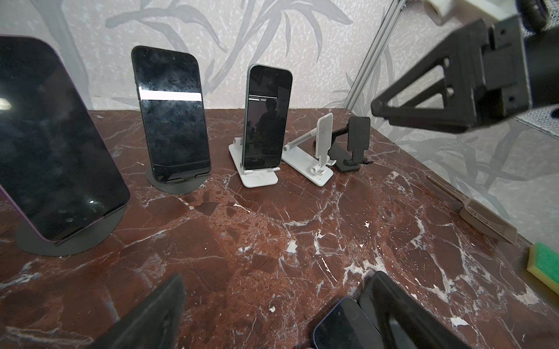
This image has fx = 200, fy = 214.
Is the black stand @ (88,238) a place that the white phone stand @ (311,167) reaches by moving closer to the camera or farther from the camera?
A) closer B) farther
Answer:
A) closer
Say whether the white phone stand @ (311,167) appears up or down from the black stand @ (88,238) in the image.
A) up B) down
Answer:
A) up
Which lateral direction should the end effector move to line up with the white phone stand @ (311,167)?
A) right B) left
Answer:
A) right
